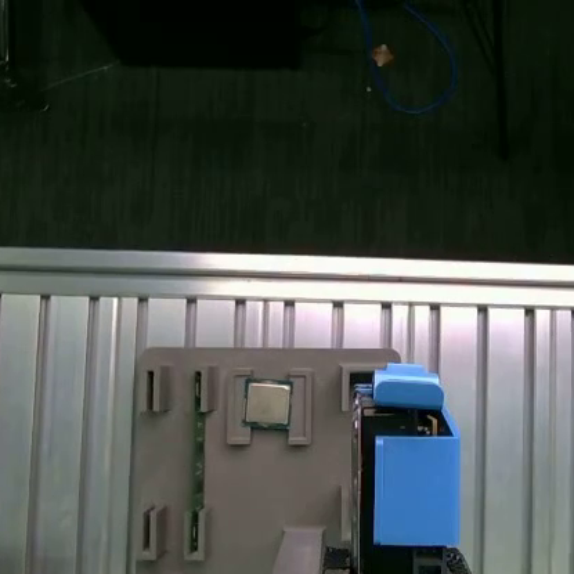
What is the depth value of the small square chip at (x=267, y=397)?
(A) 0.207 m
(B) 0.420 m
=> B
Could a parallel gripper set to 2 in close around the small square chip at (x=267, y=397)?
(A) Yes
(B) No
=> A
